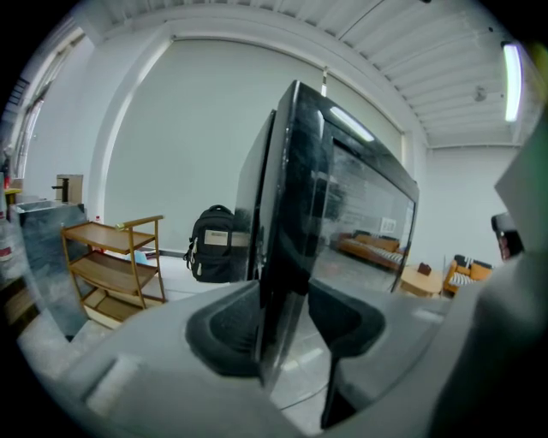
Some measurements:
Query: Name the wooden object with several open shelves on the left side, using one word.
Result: Cart
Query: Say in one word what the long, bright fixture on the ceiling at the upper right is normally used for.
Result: Lighting
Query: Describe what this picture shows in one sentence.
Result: A gripper's dark fingers are at a glossy black appliance-like box in a white room, with a wooden shelved cart and a black backpack behind it.
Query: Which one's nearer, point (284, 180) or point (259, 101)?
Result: point (284, 180)
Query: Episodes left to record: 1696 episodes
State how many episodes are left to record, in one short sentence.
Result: There are 1696 episodes left to record.
